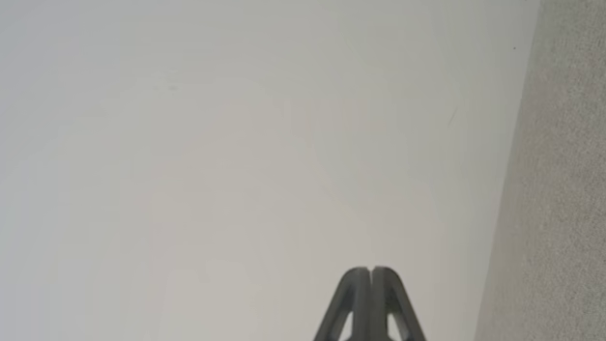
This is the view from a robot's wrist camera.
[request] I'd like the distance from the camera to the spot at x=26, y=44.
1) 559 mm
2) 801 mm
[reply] 1)
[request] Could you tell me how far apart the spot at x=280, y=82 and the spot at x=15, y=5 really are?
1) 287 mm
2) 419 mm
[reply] 1)
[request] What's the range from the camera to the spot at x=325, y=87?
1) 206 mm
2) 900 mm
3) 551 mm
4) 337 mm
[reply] 3)
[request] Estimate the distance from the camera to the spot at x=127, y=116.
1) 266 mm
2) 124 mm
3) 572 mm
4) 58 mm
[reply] 3)
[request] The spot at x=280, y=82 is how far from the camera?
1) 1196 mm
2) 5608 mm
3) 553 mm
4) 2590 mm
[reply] 3)
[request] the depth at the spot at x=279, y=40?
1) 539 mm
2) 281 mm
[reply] 1)
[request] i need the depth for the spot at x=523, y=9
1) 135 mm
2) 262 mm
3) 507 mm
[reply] 3)
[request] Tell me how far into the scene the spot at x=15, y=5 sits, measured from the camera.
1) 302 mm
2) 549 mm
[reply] 2)
